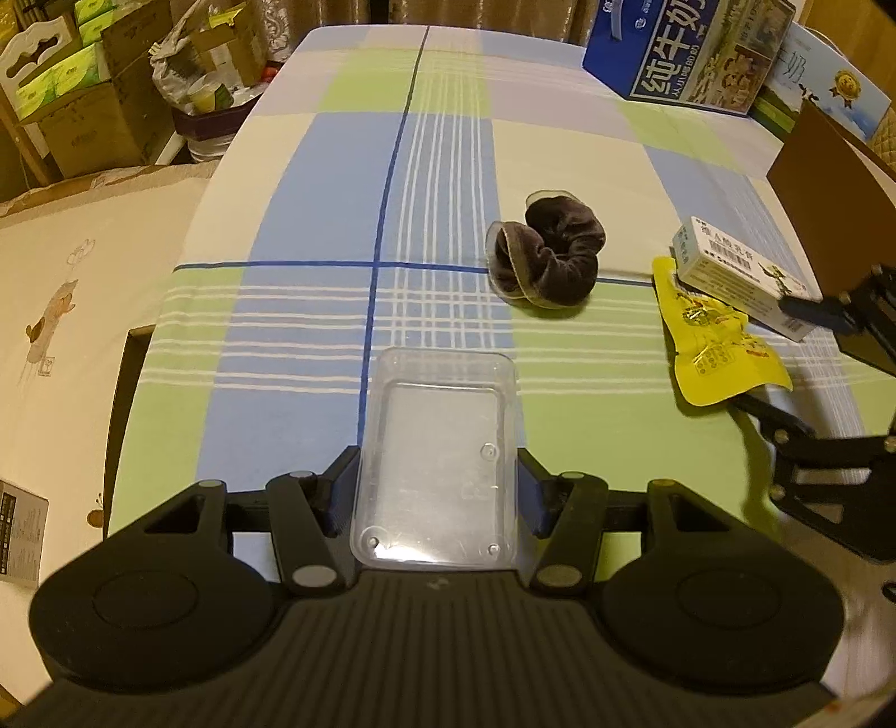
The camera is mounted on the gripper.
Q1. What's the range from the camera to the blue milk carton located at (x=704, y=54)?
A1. Its depth is about 32 centimetres.

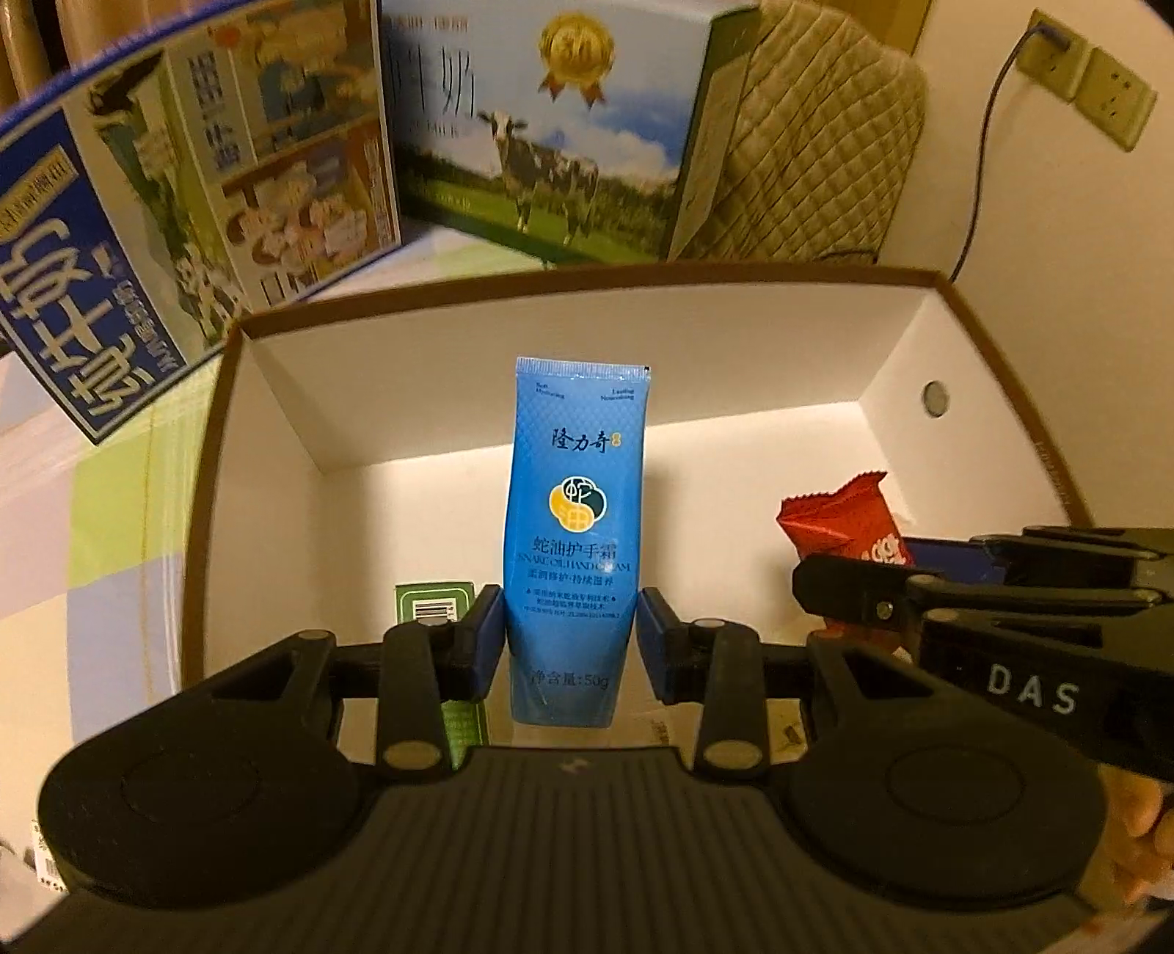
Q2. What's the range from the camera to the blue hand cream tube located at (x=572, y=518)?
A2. Its depth is about 16 centimetres.

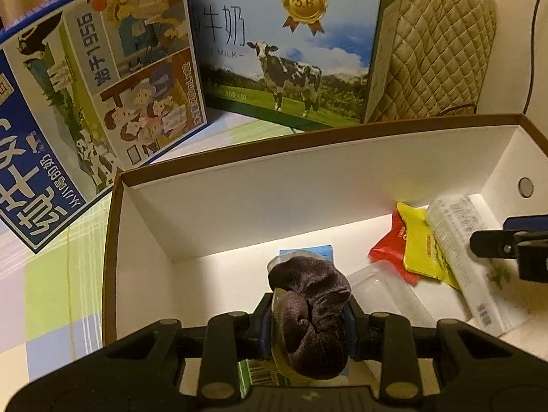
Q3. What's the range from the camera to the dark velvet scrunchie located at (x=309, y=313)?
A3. Its depth is about 13 centimetres.

